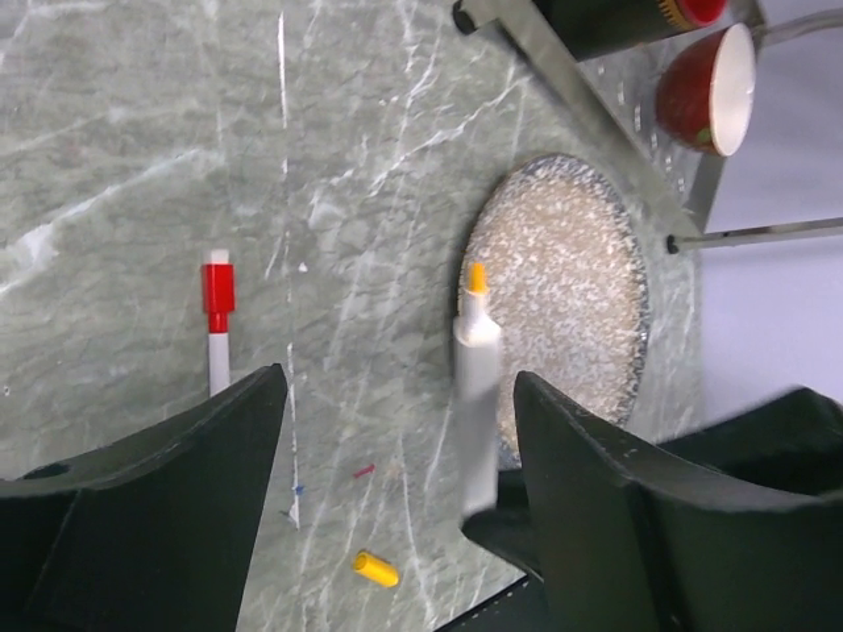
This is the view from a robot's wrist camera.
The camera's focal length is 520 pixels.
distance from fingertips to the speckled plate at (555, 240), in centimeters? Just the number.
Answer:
32.3
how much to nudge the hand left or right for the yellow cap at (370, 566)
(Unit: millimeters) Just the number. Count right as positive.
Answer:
-24
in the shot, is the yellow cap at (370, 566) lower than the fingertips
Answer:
yes
